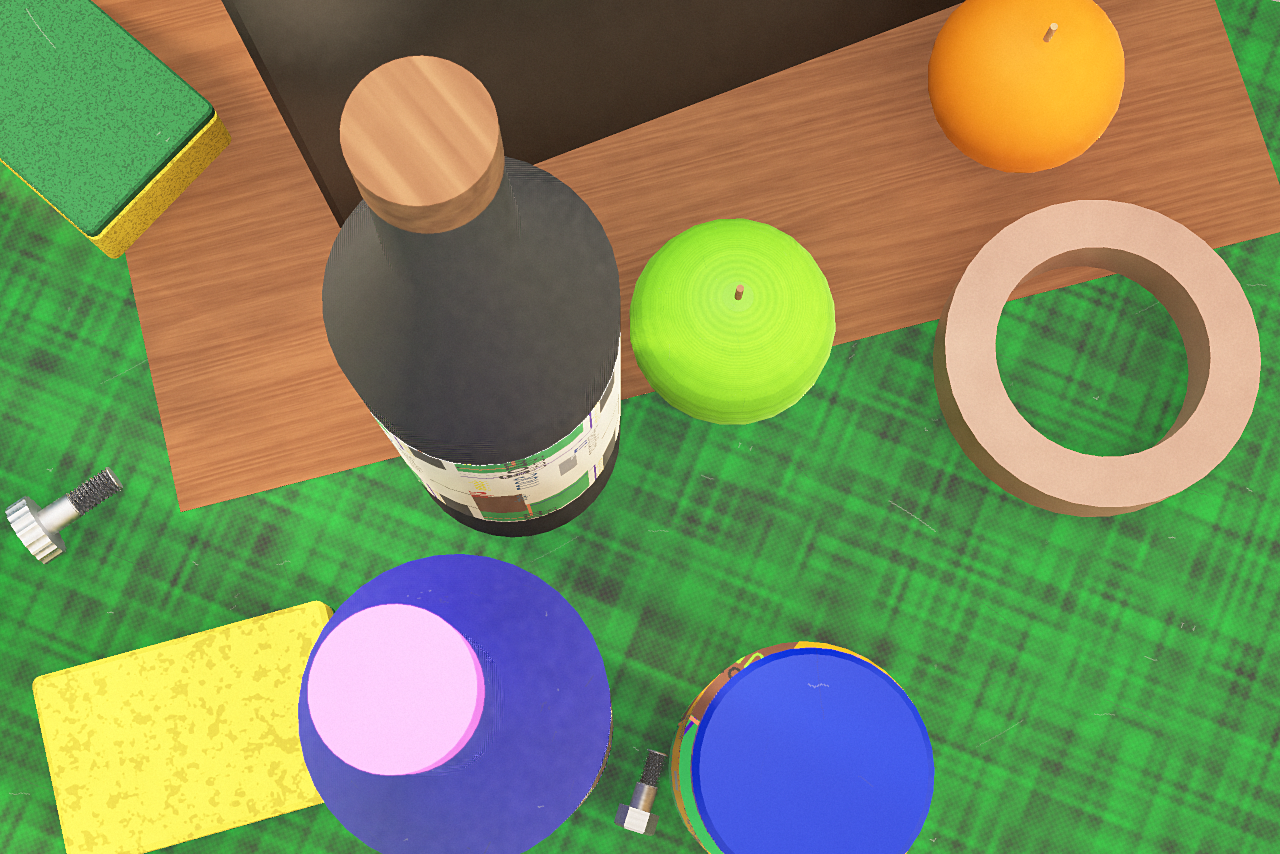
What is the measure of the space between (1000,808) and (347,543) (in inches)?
9.75

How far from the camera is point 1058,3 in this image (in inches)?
23.12

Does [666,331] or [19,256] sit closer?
[666,331]

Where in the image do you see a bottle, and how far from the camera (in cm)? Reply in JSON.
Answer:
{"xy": [449, 705], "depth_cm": 30.3}

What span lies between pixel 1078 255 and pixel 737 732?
24.8 cm

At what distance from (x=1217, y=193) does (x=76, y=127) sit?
41.7 cm

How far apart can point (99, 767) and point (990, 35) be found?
0.390m

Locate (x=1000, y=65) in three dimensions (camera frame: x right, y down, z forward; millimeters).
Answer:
(123, -123, 584)

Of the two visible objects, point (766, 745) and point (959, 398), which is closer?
point (766, 745)

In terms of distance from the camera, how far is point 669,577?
609 mm

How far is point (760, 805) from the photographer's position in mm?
464

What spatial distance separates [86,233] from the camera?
1.962ft

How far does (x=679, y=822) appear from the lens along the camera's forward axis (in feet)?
1.945

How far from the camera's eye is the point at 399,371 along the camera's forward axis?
0.411 meters

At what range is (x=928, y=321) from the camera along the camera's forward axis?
62.8 centimetres

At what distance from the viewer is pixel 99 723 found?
0.573 m

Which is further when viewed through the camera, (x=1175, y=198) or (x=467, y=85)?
(x=1175, y=198)

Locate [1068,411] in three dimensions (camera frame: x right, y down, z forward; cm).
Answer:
(15.6, -0.6, 62.3)
